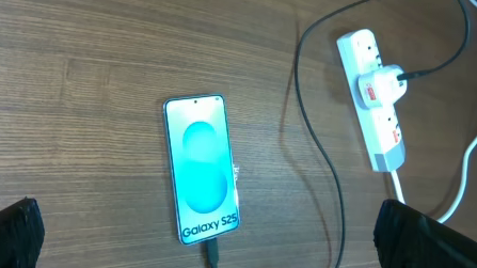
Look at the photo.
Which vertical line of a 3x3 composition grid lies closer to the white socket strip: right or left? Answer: Right.
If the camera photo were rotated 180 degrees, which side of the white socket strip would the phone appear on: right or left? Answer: Right.
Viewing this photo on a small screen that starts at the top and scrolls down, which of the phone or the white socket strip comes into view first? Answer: The white socket strip.
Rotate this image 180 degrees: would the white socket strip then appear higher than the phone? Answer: No.
